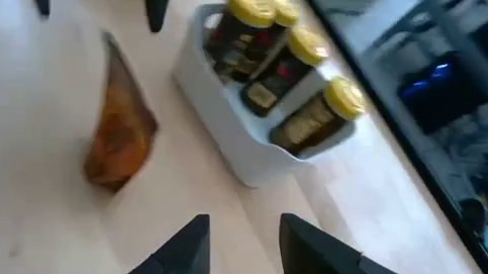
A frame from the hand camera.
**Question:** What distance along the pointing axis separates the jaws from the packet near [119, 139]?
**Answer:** 13.9 cm in the pointing direction.

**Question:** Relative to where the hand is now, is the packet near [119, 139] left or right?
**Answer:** I'd say left.

